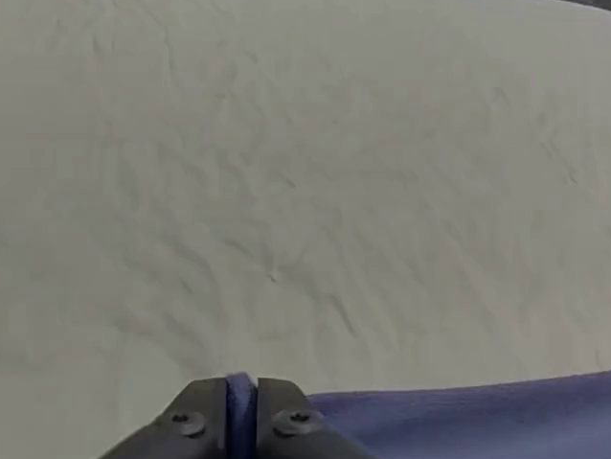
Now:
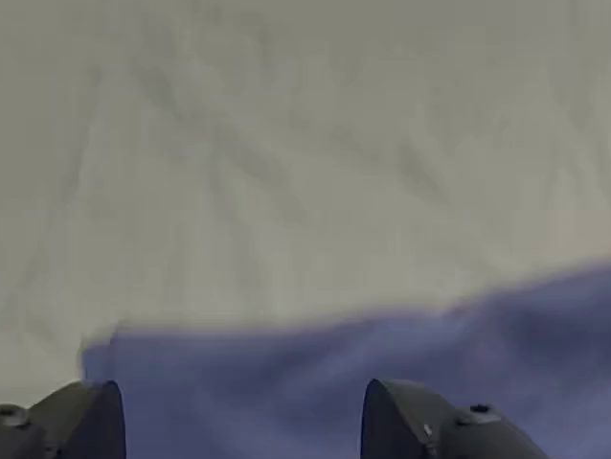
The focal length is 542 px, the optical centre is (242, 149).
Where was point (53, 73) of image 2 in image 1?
[58, 297]
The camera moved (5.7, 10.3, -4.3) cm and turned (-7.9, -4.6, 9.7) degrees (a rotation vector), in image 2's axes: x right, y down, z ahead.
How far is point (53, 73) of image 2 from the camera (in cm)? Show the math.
Same point in image 1: (58, 297)
Lens distortion: too large to triangulate
Depth by eye ≈ 33.3 cm
